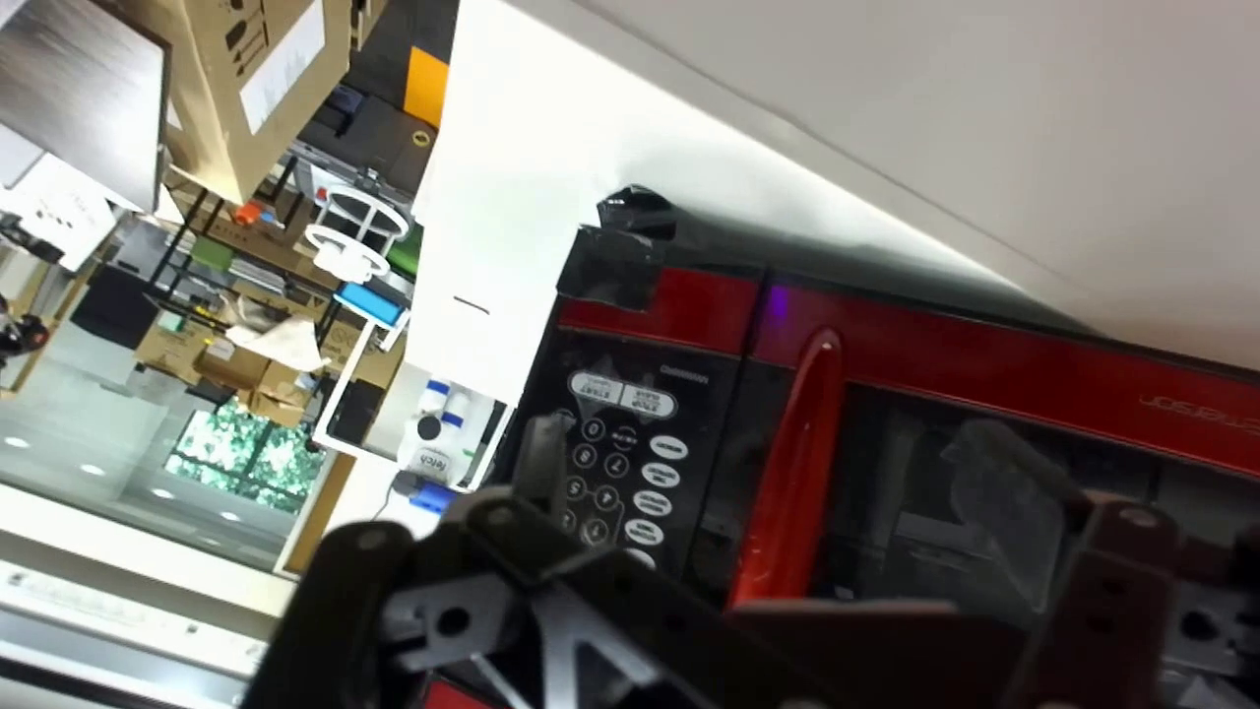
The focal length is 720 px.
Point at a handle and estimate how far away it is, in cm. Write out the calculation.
Pixel: (798, 453)
Endpoints: (766, 463), (829, 478)
Apparent size = √((829 - 766)² + (478 - 463)²) = 65 px
Actual size ≈ 2.5 cm
Depth = focal length × actual size / apparent size = 720 × 2.5 / 65 = 27.7 cm
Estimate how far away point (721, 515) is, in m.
0.317
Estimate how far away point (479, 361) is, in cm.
91.4
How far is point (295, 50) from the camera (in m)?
1.148
